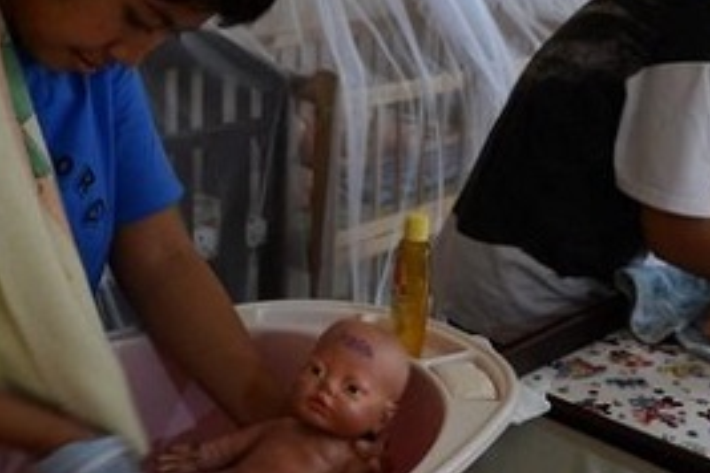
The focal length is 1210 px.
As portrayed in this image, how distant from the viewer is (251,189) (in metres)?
2.74

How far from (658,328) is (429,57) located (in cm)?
185

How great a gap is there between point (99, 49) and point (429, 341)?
437mm

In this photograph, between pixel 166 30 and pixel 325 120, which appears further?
pixel 325 120

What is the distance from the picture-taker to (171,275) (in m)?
1.21

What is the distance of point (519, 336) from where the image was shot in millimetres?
1502

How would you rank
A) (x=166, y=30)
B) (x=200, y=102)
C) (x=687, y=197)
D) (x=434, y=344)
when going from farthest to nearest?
1. (x=200, y=102)
2. (x=687, y=197)
3. (x=434, y=344)
4. (x=166, y=30)

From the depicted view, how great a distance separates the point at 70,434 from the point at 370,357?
0.26m

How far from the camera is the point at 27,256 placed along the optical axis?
96cm

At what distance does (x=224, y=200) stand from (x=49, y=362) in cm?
172

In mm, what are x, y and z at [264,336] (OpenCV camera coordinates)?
(-90, 100, 1209)

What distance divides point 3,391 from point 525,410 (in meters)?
0.51

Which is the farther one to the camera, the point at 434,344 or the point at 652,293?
the point at 652,293

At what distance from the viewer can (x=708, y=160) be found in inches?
56.7

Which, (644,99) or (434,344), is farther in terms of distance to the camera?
(644,99)

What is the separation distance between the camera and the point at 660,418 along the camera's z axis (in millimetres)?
1311

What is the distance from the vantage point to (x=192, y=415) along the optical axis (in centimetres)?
123

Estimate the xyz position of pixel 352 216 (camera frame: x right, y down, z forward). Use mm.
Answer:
(-6, -48, 2922)

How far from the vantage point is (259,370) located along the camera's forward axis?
3.82ft

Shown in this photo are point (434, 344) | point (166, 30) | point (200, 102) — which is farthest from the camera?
point (200, 102)

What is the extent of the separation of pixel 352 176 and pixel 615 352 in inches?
58.3

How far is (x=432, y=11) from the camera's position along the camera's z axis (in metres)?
3.29

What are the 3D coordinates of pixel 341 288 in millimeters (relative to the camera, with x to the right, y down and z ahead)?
(-32, 128, 2970)
